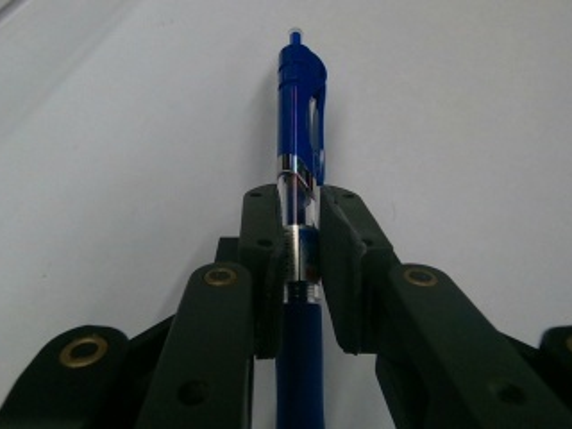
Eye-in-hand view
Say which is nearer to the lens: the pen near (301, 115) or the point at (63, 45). The pen near (301, 115), I think.
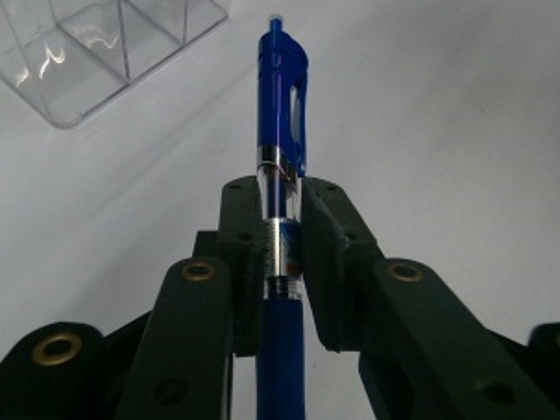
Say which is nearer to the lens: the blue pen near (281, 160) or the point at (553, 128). The blue pen near (281, 160), I think.
